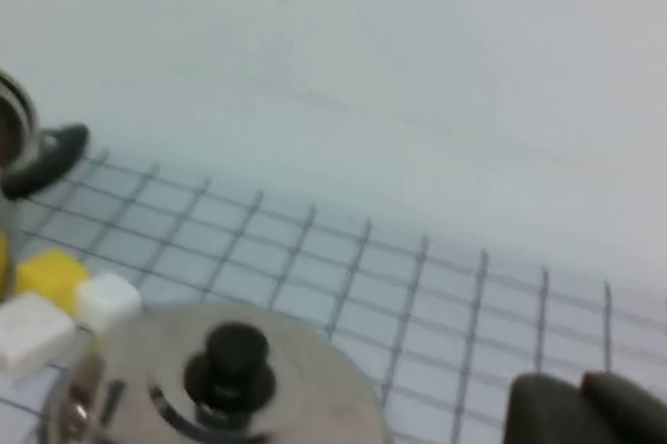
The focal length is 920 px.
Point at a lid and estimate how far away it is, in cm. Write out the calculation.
Position in the image: (211, 418)
Endpoints: (43, 421), (383, 421)
Span in the image = 383 − 43 = 340 px
Physical span ≈ 19.8 cm
Distance from the camera = focal length × physical span / span in the image = 920 × 19.8 / 340 = 53.6 cm
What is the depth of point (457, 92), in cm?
69.6
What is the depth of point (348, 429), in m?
0.528
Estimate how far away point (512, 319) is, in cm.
67.4
